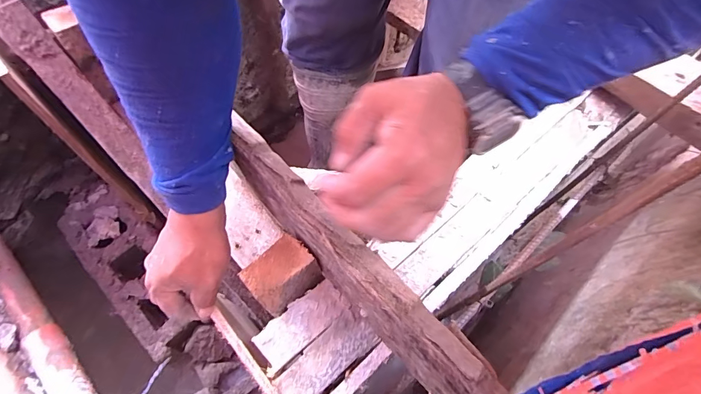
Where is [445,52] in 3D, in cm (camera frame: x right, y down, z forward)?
(11.2, -17.0, 45.7)

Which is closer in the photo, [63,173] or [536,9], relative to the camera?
[536,9]

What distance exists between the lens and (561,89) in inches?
10.75

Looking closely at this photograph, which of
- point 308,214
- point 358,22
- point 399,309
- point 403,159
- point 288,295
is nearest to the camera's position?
point 403,159

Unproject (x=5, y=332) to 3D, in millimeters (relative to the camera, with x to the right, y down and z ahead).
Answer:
(-531, 209, 599)

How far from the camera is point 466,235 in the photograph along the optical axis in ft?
1.469

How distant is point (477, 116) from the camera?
0.282 meters

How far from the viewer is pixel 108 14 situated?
262 mm

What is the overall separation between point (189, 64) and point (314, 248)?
0.623 ft

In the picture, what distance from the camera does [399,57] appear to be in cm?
120.7

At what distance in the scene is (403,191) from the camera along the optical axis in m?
0.258

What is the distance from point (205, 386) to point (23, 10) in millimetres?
678

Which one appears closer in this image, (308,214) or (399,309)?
(399,309)

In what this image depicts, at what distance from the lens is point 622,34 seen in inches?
9.84

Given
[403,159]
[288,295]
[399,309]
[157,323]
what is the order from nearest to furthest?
[403,159]
[399,309]
[288,295]
[157,323]

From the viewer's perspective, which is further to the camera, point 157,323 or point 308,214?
point 157,323

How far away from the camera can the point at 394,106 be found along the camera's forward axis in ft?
0.884

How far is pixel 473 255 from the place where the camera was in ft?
1.450

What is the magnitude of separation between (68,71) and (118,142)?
10.9 centimetres

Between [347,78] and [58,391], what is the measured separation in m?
0.657

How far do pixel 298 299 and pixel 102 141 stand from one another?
0.376 meters

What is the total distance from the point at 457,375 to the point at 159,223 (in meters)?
0.748

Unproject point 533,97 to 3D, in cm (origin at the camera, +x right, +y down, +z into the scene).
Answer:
(13.1, -7.1, 27.8)
